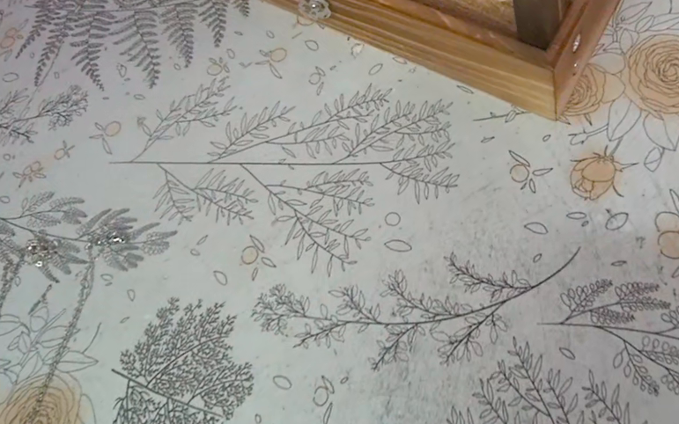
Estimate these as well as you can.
Looking at this photo, what's the depth of the surface at (x=1, y=298)?
A) 25 in B) 12 in
Answer: B) 12 in
please estimate depth for the surface at (x=556, y=147)
A) 25 in B) 6 in C) 9 in D) 15 in
Answer: C) 9 in
From this vantage point, how far off is the surface at (x=216, y=19)?
A) 43 in B) 13 in C) 24 in
Answer: B) 13 in
At what distance from the camera does the surface at (x=321, y=388) appear?
A) 9 in B) 13 in
Answer: A) 9 in
Tell me: the surface at (x=300, y=388) or the surface at (x=373, y=80), which is nearer the camera?
A) the surface at (x=373, y=80) B) the surface at (x=300, y=388)
Answer: B) the surface at (x=300, y=388)
